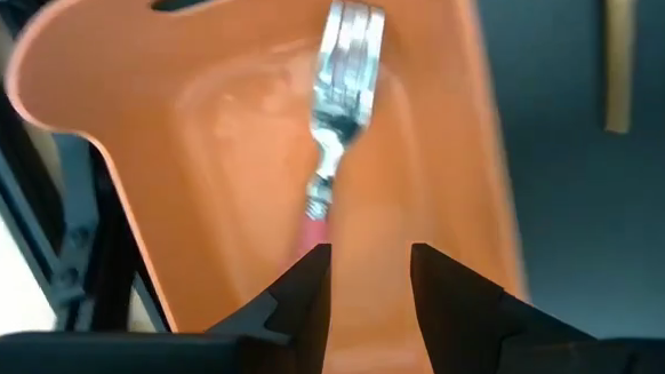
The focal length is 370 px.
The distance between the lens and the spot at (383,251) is 198 millimeters.
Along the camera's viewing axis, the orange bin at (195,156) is 193 millimeters out.
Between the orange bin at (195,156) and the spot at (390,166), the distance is 101 millimeters.
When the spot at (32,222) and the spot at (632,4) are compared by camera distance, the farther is the spot at (32,222).
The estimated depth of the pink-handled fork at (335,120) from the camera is 170 millimeters.
